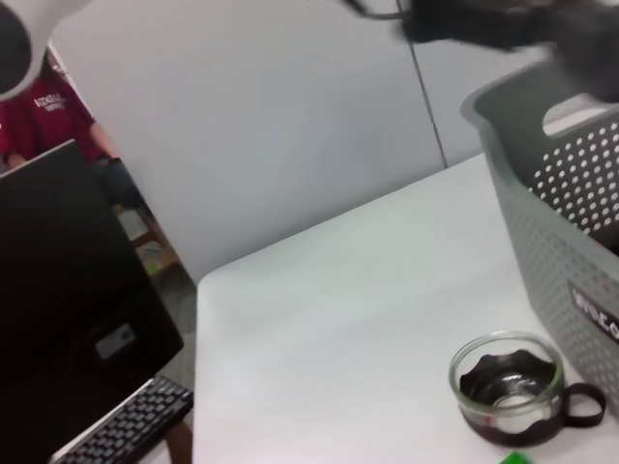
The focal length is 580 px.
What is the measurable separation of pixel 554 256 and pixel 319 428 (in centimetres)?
23.0

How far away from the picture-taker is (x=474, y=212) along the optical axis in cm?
66.3

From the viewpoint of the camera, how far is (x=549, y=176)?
0.487 m

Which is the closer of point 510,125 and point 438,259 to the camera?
point 510,125

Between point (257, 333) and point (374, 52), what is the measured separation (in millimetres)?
367

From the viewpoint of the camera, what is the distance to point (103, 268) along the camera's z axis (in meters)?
0.735

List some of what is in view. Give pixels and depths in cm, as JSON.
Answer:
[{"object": "dark monitor", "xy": [68, 309], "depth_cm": 71.1}]

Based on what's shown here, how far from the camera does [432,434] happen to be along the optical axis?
424 millimetres

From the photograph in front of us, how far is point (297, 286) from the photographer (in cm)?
67.5

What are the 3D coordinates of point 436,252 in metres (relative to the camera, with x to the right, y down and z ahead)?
(0.129, 0.018, 0.623)

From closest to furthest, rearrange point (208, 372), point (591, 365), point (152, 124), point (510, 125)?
1. point (591, 365)
2. point (510, 125)
3. point (208, 372)
4. point (152, 124)

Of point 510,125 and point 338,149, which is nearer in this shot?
point 510,125

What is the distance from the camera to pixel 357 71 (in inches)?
28.58

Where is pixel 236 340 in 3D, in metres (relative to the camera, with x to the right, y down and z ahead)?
(-0.084, 0.112, 0.626)

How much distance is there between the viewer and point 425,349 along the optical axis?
1.652ft

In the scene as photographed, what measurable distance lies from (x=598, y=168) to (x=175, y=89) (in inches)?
18.50

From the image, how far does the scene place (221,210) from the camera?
0.783 m

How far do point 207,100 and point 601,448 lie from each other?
55.2 centimetres
